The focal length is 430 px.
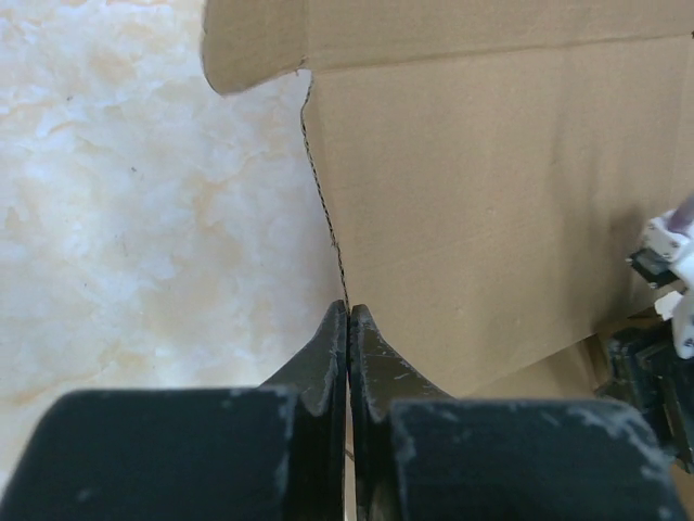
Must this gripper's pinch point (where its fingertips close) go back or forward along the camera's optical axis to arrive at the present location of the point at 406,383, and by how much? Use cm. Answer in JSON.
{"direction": "back", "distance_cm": 6.6}

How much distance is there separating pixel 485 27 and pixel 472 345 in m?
0.163

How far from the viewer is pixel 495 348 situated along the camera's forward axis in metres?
0.253

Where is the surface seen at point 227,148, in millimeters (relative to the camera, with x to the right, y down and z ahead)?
(-87, -78, 293)

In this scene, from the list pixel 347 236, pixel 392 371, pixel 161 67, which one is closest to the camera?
pixel 392 371

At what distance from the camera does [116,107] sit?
0.275m

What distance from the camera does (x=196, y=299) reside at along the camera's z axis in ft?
0.902

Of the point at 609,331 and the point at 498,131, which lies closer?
the point at 498,131

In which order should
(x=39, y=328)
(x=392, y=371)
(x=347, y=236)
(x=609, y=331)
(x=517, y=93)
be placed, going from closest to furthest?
(x=392, y=371), (x=347, y=236), (x=517, y=93), (x=39, y=328), (x=609, y=331)

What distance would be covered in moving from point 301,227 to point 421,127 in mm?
132

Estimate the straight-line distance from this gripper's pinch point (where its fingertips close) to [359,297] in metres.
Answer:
0.046

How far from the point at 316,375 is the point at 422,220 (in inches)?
5.25

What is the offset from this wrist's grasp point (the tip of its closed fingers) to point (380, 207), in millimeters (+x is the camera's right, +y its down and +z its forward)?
(12, -43, 44)

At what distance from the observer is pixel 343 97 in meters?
0.176

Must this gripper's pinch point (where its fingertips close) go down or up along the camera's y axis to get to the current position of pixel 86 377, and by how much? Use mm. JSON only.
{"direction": "down", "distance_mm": 50}

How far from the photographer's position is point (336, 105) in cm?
17.6

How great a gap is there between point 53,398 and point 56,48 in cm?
21.9

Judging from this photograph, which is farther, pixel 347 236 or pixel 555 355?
pixel 555 355

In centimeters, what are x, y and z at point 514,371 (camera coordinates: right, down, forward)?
(10.3, 7.0, 26.8)

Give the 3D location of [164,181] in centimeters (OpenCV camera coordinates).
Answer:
(-12.4, -5.2, 27.8)

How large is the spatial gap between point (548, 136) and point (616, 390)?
16.4 cm

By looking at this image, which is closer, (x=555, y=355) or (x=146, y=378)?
(x=146, y=378)

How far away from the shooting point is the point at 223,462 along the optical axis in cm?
3.1

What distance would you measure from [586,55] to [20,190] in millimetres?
337

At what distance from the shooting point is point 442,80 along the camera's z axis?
19.4 cm

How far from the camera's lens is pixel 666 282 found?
0.232 m

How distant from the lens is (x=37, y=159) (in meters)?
0.257
